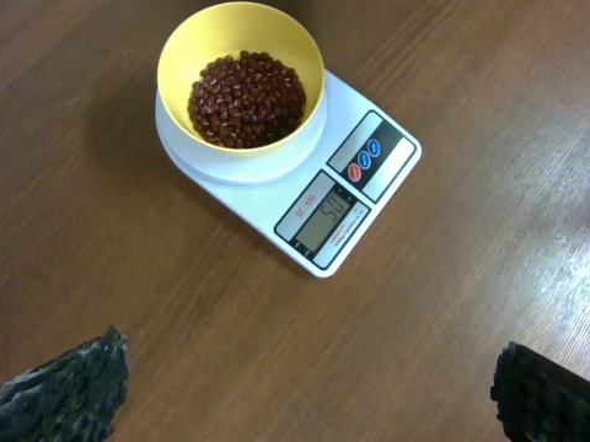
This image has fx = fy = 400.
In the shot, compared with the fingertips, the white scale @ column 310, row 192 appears higher.
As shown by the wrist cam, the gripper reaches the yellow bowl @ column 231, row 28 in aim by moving up.
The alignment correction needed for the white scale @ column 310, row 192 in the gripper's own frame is 6 millimetres left and 54 millimetres down.
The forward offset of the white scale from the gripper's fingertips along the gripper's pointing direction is 243 millimetres.
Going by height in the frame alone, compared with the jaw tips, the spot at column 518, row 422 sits lower.
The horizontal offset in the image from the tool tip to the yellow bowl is 68 millimetres left.
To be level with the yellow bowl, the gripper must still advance 280 millimetres.
